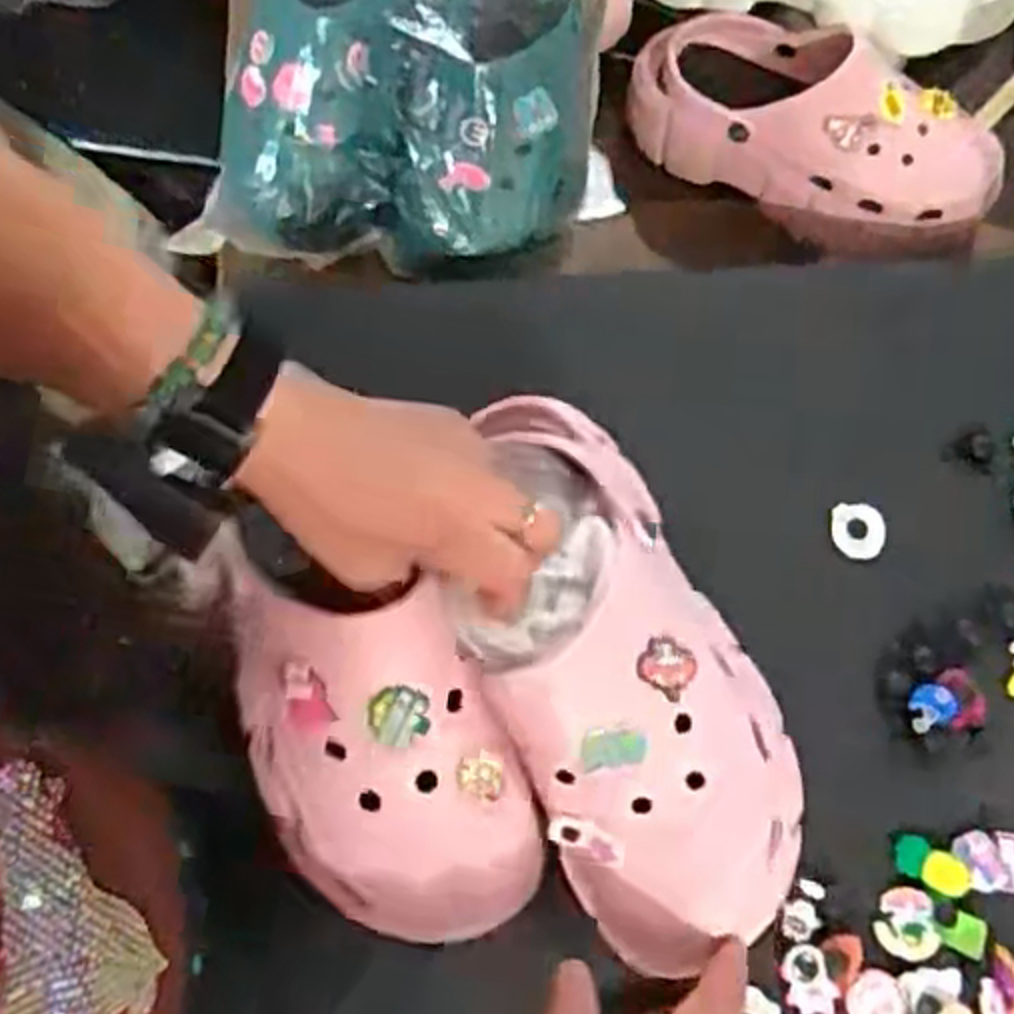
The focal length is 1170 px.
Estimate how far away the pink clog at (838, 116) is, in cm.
81.3
